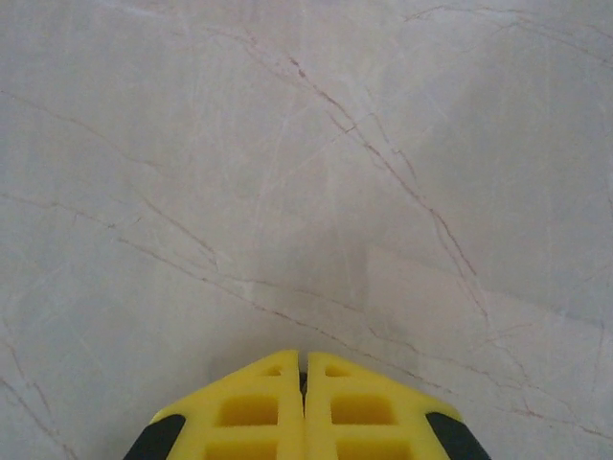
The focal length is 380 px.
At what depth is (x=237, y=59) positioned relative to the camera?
10.2 centimetres

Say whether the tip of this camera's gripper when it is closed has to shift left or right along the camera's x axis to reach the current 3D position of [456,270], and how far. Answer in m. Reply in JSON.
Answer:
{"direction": "right", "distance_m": 0.039}

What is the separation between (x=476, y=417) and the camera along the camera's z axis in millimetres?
91

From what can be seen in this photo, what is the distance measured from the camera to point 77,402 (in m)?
0.094

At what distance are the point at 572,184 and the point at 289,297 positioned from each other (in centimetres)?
7.8

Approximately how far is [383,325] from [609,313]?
0.185 ft

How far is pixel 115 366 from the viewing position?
95 mm

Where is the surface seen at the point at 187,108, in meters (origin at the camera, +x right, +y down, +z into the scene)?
(-0.031, -0.033, 0.101)

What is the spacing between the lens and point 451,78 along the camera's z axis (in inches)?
3.92

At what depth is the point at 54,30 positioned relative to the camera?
0.104 meters

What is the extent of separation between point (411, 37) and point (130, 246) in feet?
0.306

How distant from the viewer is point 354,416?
0.237ft

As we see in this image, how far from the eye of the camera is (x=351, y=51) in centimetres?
10.1

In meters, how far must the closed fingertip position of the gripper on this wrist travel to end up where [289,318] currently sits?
0.014

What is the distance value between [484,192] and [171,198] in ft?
0.266

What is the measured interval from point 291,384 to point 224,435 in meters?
0.018

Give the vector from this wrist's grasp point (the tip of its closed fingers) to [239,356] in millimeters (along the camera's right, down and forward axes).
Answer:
(-16, -4, 1)

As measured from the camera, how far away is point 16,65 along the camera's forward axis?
0.339ft

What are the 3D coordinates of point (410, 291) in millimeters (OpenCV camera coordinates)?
(28, 15, 95)

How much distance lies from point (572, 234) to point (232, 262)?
8.7cm

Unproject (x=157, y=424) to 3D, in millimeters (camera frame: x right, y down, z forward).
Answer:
(-23, 31, 60)
